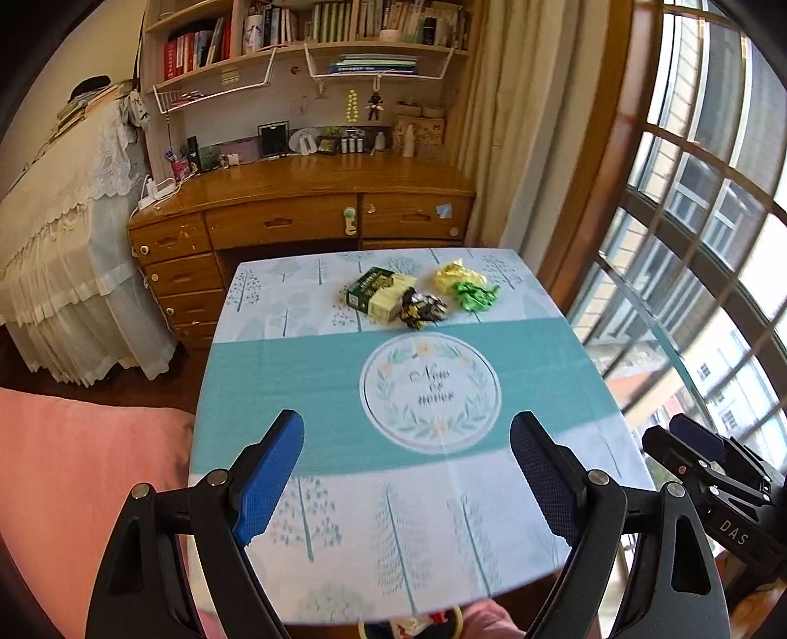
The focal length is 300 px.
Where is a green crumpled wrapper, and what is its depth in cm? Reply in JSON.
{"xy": [474, 294], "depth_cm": 53.3}
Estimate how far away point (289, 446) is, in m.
0.096
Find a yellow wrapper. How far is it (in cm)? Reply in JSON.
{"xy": [454, 277], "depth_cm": 54.9}
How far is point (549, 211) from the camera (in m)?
0.710
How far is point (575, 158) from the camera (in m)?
0.554
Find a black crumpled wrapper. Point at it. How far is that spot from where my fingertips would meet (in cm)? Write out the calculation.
Where the fingertips would meet: pixel (404, 415), depth ≈ 13.1 cm
Black crumpled wrapper: pixel (422, 307), depth ≈ 48.3 cm
Forward = object depth − fingertip depth = 48.3 − 13.1 = 35.2 cm
Right of the fingertips ≈ 2.8 cm
Down from the fingertips ≈ -8.0 cm
Total distance = √(forward² + right² + down²) = √(35.2² + 2.8² + (-8.0)²) = 36.2 cm
